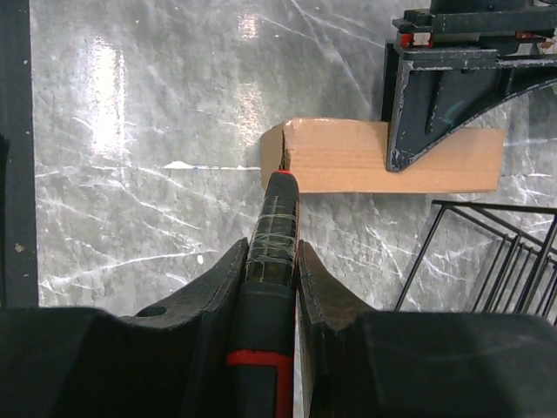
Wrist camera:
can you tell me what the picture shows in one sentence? a black gripper with red parts is near a brown cardboard box on a grey marbled surface, with another black mechanical part over the box and a black wire rack or basket off to the right.
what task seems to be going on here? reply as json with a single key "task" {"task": "handling a cardboard box"}
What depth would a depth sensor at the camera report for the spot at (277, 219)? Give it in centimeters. 14.5
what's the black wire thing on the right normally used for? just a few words holding or storing things
